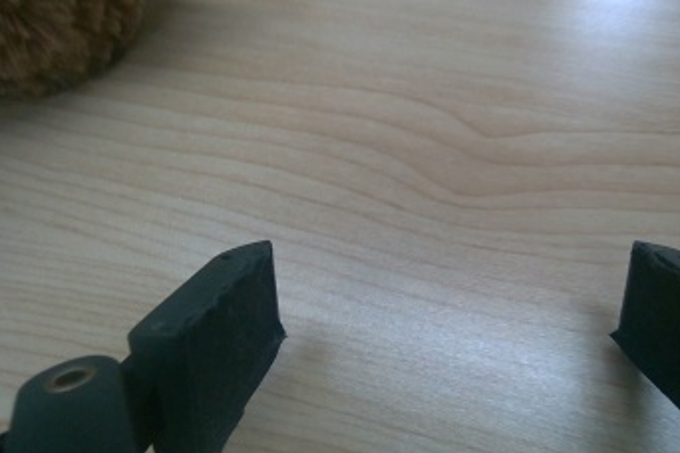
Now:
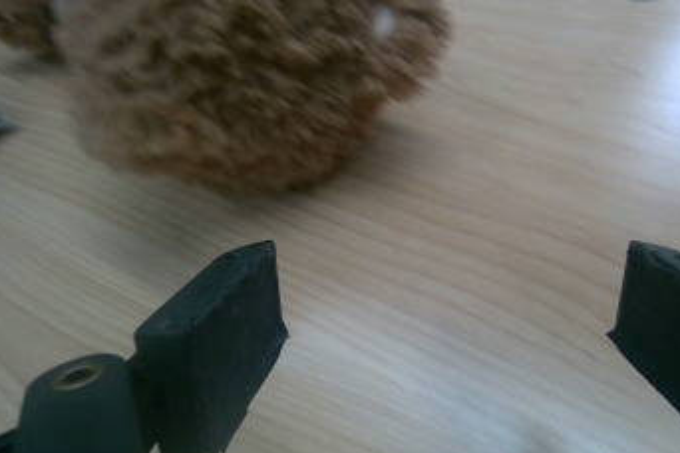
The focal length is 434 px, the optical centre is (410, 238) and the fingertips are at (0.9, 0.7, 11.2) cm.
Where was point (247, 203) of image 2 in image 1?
[1, 112]
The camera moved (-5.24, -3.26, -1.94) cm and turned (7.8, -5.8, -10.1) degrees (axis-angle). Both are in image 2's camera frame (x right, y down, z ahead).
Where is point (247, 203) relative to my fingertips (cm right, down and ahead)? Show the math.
Match in image 1: (1, 112)
Lens distortion: small
Corrected for the turn = (1, 112) rotated by (-7.8, 5.8, 10.1) degrees = (109, 124)
Shift in x = 109 − 247 = -138 px
Pixels from centre = 109 − 410 = -301 px
Depth = (focal length × move right − pixels from centre × move ahead) / shift = (434 × (-5.24) − (-301) × (-1.94)) / (-138) = (-2274.16 − 583.94) / (-138) = -2858.1 / (-138) = 20.7 cm
Right of the camera = (x − centre x) × depth / focal length = (247 − 410) × 20.7 / 434 = -7.8 cm
Down from the camera = (y − centre y) × depth / focal length = (203 − 238) × 20.7 / 434 = -1.7 cm
From the fingertips = (right, down, depth) − fingertips = (-7.8, -1.7, 20.7) − (0.9, 0.7, 11.2) = (-8.7, -2.4, 9.5) cm
Between the fingers? no
